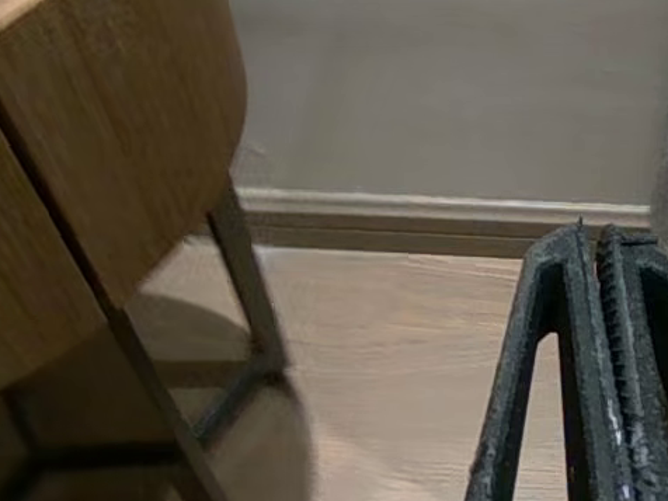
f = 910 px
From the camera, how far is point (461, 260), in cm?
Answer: 109.8 cm
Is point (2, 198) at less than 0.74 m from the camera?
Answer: yep
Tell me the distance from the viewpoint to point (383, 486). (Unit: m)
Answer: 0.901 m
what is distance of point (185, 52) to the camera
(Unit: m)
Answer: 0.447 m
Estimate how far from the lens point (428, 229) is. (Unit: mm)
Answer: 1060 mm
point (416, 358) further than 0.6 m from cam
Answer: yep
